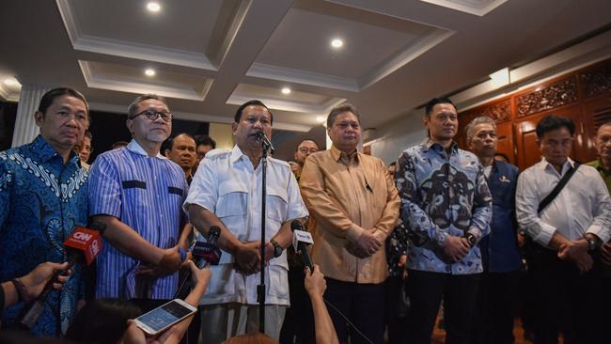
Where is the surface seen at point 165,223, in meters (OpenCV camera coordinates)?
(-0.64, 0.23, 1.77)

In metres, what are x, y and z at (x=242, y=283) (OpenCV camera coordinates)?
(-0.28, 0.49, 1.70)

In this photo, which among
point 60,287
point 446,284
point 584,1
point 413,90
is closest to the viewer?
point 60,287

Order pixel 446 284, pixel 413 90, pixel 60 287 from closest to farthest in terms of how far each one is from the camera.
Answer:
pixel 60 287
pixel 446 284
pixel 413 90

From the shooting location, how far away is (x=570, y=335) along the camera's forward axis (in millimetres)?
2316

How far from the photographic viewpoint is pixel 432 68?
5223mm

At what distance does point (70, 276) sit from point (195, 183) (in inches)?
24.2

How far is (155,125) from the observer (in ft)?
6.12

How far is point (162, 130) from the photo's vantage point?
188cm

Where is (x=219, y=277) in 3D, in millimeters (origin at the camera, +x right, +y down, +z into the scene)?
(-378, 465, 1700)

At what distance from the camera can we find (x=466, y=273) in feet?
6.70

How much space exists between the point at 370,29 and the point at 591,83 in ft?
8.65

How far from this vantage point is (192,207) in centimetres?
177

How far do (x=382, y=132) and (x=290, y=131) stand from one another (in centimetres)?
199

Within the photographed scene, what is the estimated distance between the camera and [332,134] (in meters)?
2.32

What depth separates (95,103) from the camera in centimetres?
680

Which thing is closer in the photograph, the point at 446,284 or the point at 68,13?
the point at 446,284

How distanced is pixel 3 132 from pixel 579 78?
881 cm

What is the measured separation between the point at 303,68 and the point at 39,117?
4444mm

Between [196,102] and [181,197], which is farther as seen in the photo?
[196,102]

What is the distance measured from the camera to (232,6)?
4.16 m

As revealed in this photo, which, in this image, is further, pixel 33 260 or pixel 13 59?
pixel 13 59

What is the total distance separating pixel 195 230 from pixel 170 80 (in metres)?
4.86
